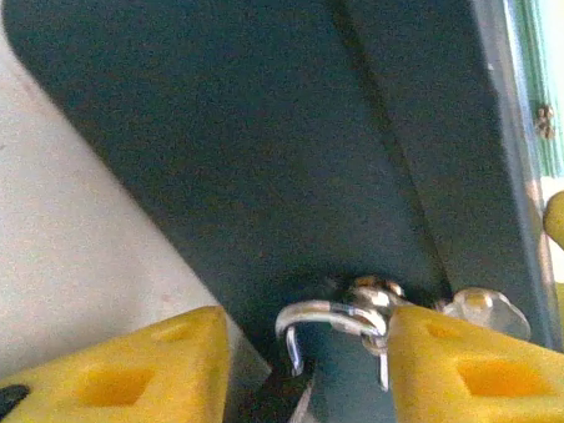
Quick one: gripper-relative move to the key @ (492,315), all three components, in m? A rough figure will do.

right: 0.04 m / up: 0.00 m / forward: 0.00 m

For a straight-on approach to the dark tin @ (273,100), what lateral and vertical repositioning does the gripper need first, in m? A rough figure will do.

left: 0.01 m / up: 0.05 m

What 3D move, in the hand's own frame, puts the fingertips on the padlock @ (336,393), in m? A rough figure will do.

right: 0.01 m / down: 0.04 m / forward: 0.02 m

